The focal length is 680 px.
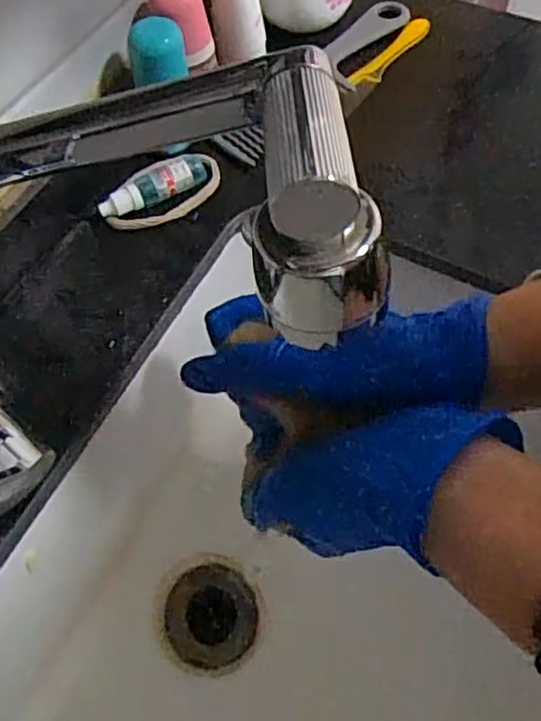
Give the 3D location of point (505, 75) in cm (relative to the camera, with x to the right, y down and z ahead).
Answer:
(18.4, -22.3, 50.8)

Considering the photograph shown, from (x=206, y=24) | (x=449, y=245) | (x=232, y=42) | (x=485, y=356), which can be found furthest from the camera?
(x=449, y=245)

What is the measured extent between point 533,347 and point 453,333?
3.4 cm

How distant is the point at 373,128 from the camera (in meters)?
0.52

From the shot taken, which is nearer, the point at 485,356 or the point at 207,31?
the point at 485,356

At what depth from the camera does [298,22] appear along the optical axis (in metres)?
0.49

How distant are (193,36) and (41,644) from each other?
1.253ft

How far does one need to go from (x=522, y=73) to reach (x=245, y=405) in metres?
0.36

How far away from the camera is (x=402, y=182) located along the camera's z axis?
0.53 m

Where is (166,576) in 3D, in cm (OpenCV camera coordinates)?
(-7.0, 13.8, 47.6)

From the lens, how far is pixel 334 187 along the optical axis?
0.625 ft

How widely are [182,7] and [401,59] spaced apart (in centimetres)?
19.7

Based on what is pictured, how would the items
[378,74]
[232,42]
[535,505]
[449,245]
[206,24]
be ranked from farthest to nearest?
1. [449,245]
2. [378,74]
3. [232,42]
4. [206,24]
5. [535,505]

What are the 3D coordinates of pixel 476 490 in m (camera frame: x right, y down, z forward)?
(0.077, 0.046, 0.272)

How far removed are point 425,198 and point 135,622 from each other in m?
0.37

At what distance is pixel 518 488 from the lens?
0.27 m

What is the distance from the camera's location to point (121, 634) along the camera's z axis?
1.492 feet

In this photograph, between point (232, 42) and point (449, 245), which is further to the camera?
point (449, 245)

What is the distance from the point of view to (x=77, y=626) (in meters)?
0.45

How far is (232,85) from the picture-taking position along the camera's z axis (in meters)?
0.23

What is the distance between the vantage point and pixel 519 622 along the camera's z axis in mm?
256

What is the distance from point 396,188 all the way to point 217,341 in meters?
0.26

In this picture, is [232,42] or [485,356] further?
[232,42]
